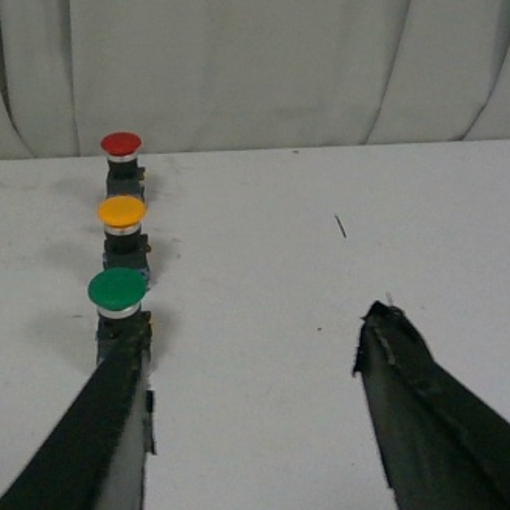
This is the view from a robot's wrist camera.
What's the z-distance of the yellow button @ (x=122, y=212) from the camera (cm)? 48.0 cm
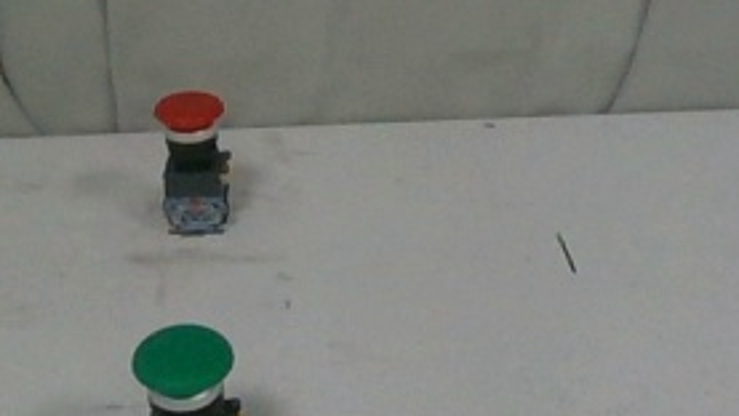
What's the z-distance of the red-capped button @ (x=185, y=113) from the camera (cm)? 57.2 cm
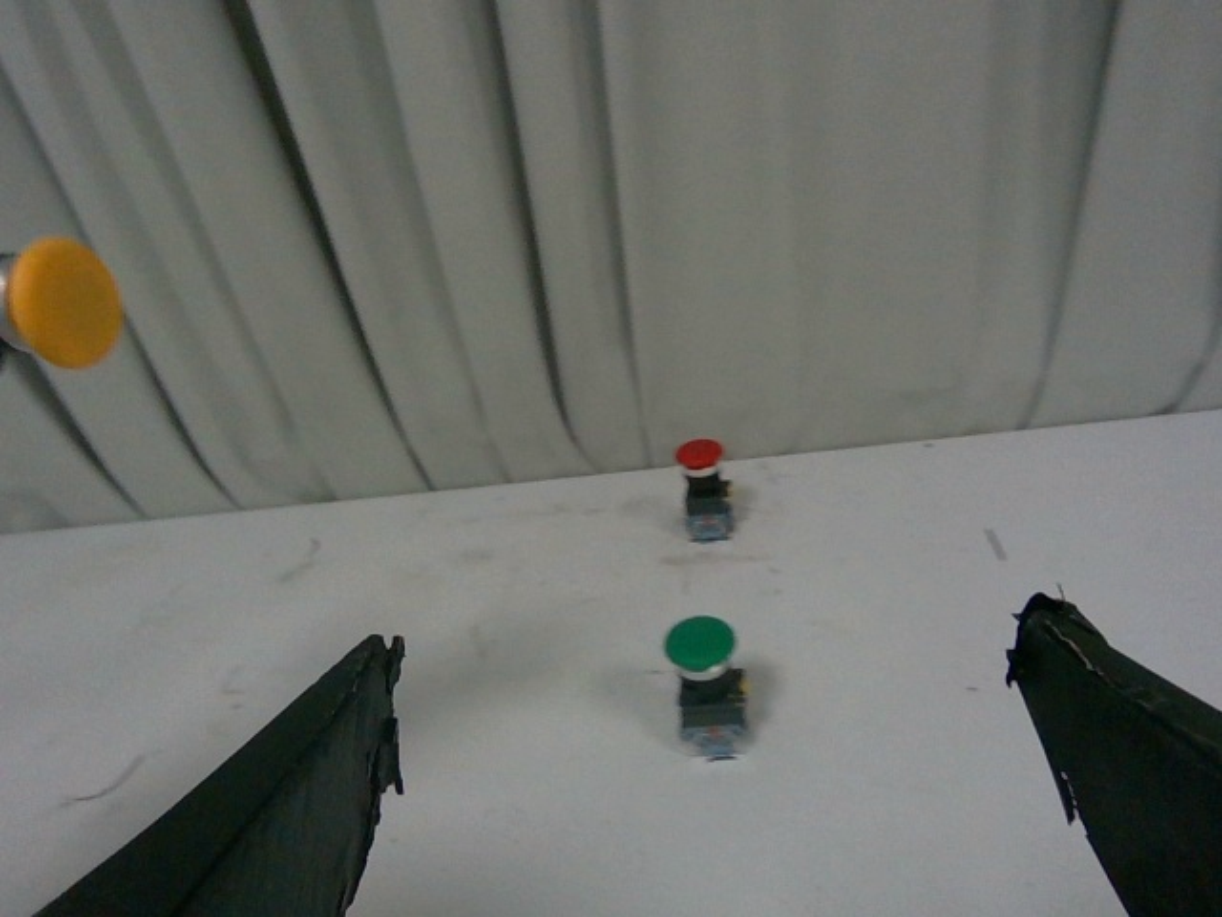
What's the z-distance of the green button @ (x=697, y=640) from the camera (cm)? 40.1 cm
